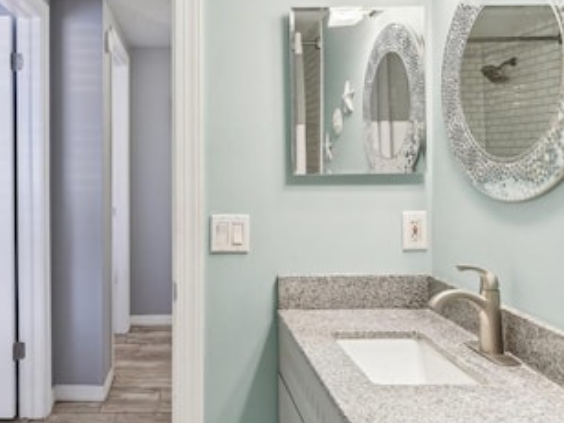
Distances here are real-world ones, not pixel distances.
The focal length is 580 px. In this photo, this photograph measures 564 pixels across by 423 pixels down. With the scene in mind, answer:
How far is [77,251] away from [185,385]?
4.95 ft

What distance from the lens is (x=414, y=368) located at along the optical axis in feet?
5.41

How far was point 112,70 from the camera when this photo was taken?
3.73 meters

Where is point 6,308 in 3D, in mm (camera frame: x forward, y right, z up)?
(2804, -1398, -494)

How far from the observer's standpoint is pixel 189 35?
67.6 inches

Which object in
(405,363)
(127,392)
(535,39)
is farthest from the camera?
(127,392)

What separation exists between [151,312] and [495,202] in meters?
3.64

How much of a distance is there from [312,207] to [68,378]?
79.6 inches

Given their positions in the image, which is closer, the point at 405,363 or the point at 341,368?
the point at 341,368

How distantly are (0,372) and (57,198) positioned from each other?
93cm

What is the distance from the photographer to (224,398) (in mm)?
1852

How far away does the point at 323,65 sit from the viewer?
1791 millimetres

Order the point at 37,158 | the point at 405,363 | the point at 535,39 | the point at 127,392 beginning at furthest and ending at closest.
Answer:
1. the point at 127,392
2. the point at 37,158
3. the point at 405,363
4. the point at 535,39

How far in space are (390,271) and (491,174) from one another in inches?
20.3

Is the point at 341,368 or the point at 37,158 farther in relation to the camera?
the point at 37,158

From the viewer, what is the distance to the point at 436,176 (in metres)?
1.88

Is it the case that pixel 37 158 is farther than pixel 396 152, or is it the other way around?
pixel 37 158

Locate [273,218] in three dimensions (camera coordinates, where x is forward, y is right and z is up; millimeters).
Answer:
(1835, -33, -20)

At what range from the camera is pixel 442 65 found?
1.75 meters

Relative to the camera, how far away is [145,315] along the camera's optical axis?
470 cm

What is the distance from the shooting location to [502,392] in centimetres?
126

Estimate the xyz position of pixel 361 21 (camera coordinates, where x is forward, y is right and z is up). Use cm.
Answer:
(181, 24, 60)

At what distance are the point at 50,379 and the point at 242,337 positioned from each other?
65.5 inches
